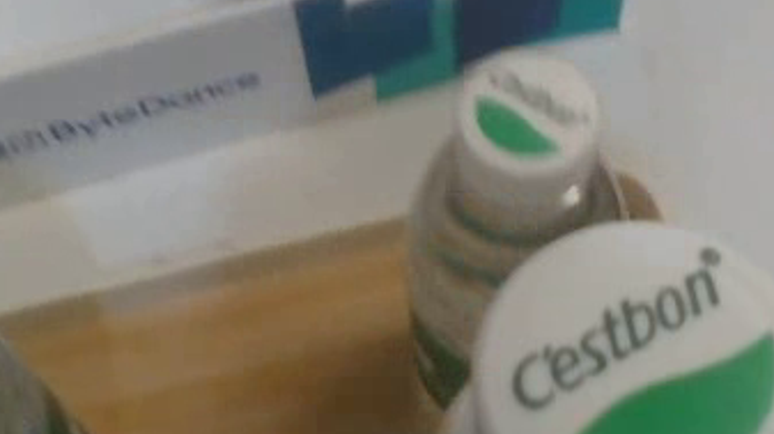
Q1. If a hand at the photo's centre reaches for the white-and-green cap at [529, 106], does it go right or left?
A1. Right.

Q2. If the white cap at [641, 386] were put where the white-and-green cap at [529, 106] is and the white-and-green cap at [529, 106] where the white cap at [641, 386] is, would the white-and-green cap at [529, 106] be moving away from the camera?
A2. No.

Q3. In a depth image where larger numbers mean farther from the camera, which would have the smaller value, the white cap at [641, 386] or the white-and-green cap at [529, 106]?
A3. The white cap.

